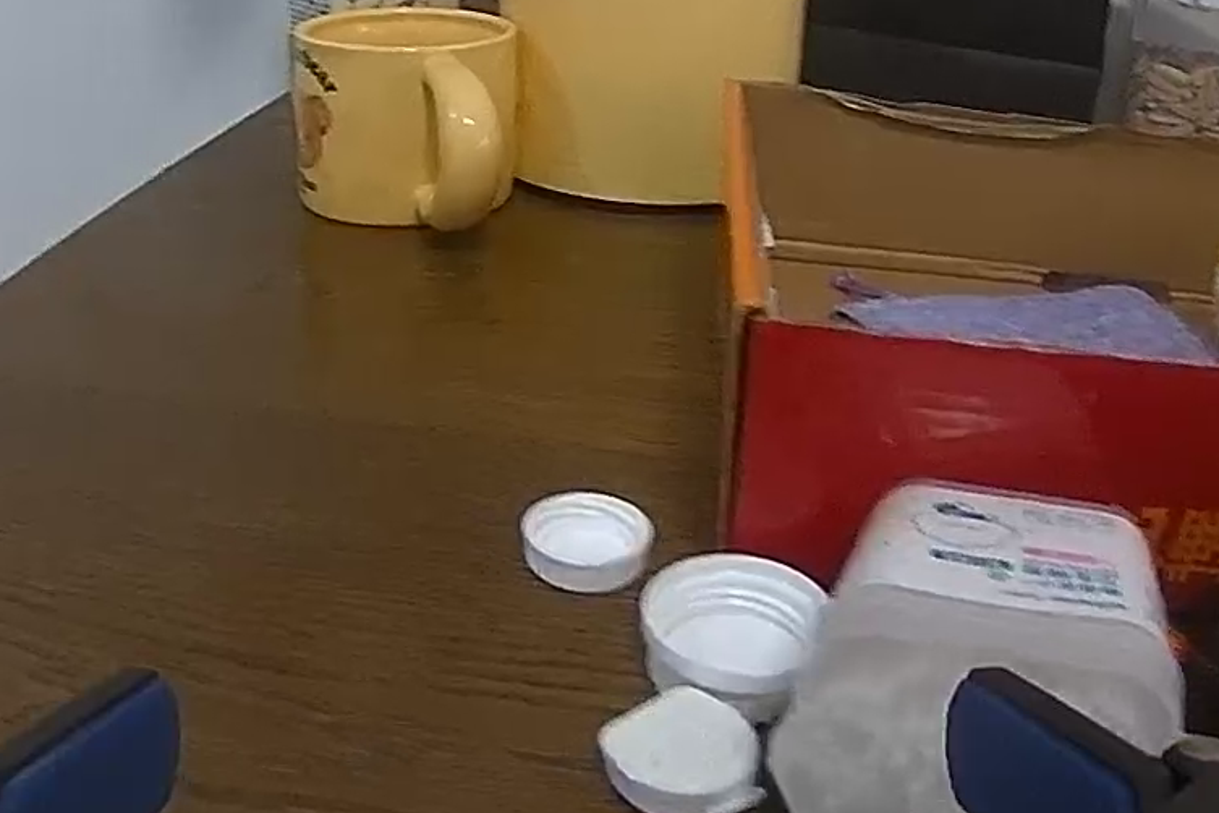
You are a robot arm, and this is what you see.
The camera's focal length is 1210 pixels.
After a quarter turn clockwise of the image, which of the white bottle cap at (x=577, y=538) or the yellow mug at (x=407, y=99) lies closer to the right edge? the yellow mug
Suppose a depth sensor's output is colored so far things are bright and near things are dark. Which of the yellow mug at (x=407, y=99) or the white bottle cap at (x=577, y=538) shows up brighter? the yellow mug
